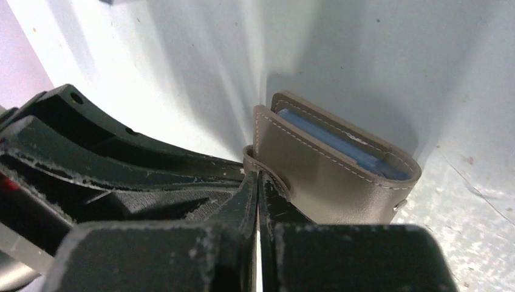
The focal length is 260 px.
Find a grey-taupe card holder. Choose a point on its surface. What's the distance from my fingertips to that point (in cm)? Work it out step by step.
Where the fingertips would meet: pixel (258, 177), depth ≈ 14.9 cm
Grey-taupe card holder: pixel (342, 194), depth ≈ 11.3 cm
Forward = object depth − fingertip depth = 11.3 − 14.9 = -3.6 cm
Right of the fingertips ≈ 3.6 cm
Down from the fingertips ≈ 0.3 cm
Straight-line distance = √(forward² + right² + down²) = √((-3.6)² + 3.6² + 0.3²) = 5.1 cm
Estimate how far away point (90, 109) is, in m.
0.14
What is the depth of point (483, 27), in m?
0.07
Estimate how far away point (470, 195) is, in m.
0.09
